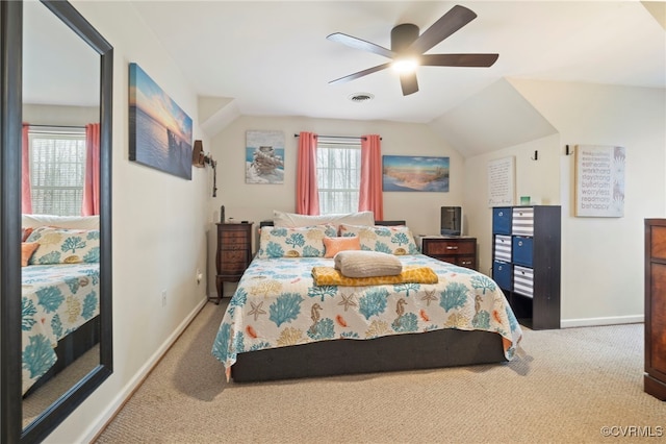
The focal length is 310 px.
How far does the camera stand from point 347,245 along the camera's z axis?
332cm

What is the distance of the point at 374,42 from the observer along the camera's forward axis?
236 centimetres

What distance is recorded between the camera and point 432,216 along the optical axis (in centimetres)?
452

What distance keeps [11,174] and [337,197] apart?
3495 millimetres

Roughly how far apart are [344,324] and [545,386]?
135 centimetres

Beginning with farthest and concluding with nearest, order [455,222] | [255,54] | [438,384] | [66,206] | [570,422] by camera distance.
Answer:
[455,222] → [255,54] → [438,384] → [570,422] → [66,206]

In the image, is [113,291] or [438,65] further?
[438,65]

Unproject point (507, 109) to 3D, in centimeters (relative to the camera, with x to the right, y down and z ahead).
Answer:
(183, -117, 323)

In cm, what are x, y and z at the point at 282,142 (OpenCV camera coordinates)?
(-68, -108, 416)

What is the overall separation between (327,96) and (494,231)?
246cm

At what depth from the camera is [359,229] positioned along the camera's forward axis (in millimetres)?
3590

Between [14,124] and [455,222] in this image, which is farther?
[455,222]

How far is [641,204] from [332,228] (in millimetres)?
3244

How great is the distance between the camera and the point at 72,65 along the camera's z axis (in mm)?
1386

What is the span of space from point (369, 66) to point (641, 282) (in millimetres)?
3564

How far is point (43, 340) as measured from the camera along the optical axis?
123 cm

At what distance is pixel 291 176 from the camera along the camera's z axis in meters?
4.20

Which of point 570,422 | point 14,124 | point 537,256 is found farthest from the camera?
point 537,256

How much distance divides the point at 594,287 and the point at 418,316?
89.9 inches

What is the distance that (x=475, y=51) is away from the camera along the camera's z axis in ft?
8.05

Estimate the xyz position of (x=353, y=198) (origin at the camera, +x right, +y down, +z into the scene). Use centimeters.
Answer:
(29, -33, 437)

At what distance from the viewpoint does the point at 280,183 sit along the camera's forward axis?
4.17m
